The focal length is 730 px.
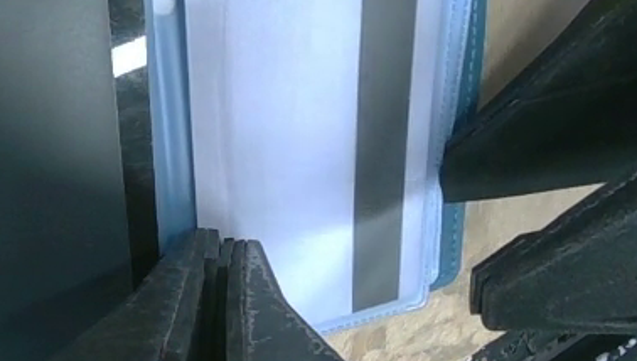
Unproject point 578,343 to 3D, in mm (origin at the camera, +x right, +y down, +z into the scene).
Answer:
(90, 56, 267)

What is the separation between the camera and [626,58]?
0.16 m

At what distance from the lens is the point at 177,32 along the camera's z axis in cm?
12.7

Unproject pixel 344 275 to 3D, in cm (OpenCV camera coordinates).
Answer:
(0.5, 2.2, 17.0)

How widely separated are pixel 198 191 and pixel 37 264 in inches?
1.29

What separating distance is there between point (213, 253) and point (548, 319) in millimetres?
66

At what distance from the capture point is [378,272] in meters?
0.17

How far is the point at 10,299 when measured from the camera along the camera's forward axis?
0.405 feet

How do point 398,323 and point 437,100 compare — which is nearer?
point 437,100

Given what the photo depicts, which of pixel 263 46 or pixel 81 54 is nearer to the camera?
pixel 81 54

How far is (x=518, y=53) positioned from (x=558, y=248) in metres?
0.07

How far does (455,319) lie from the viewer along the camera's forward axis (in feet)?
0.71

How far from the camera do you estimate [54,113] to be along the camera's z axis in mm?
116

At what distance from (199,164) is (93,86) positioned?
0.091ft

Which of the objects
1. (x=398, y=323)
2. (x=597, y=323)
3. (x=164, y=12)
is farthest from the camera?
(x=398, y=323)

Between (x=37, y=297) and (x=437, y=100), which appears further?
(x=437, y=100)

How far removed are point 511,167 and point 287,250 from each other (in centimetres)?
5.6

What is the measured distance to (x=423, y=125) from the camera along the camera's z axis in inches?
6.56

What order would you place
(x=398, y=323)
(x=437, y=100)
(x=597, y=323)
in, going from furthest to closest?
(x=398, y=323) > (x=437, y=100) > (x=597, y=323)

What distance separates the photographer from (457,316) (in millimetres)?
216

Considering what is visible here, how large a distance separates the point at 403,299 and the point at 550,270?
0.05 m

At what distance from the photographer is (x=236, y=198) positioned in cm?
14.6

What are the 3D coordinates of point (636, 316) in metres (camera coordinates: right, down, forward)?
(0.059, 0.025, 0.144)
